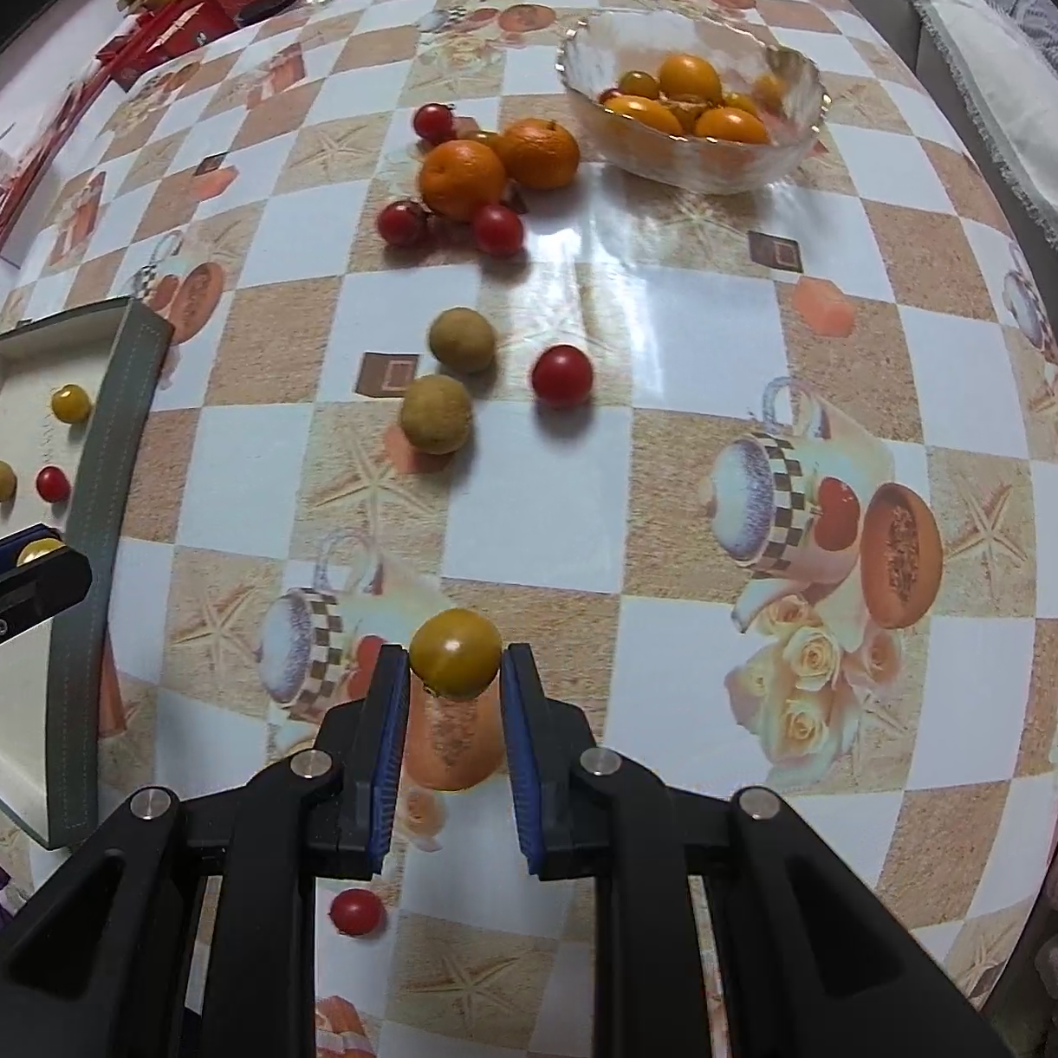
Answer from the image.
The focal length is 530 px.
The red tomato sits 168 millimeters from the camera.
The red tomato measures 22 millimeters across.
